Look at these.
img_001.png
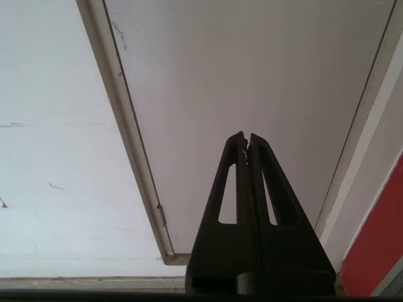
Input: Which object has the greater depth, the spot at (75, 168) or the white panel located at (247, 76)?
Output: spot at (75, 168)
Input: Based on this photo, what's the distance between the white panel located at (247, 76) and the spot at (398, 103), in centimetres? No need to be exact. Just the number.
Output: 32
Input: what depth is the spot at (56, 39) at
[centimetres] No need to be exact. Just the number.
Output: 51
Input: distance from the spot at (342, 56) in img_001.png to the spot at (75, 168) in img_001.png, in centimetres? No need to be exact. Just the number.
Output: 67
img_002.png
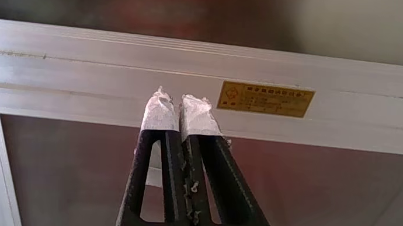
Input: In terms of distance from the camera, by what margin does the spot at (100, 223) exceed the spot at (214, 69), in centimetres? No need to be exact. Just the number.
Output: 14
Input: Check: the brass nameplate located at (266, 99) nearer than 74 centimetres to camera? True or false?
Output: True
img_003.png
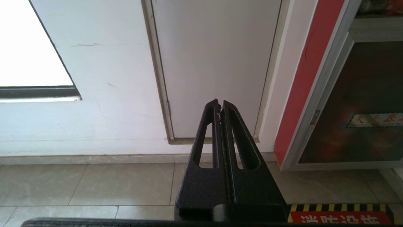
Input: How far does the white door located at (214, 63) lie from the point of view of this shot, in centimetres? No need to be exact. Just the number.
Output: 96
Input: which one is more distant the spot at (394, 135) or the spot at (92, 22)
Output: spot at (394, 135)
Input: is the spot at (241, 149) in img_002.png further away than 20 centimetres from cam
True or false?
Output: True
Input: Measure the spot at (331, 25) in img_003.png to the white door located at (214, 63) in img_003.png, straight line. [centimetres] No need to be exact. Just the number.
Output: 48
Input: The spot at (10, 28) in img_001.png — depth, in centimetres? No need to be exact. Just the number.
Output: 50
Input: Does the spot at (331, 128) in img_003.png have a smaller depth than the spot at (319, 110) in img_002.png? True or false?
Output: False
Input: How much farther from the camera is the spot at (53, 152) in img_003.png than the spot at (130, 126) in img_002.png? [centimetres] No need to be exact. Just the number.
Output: 96
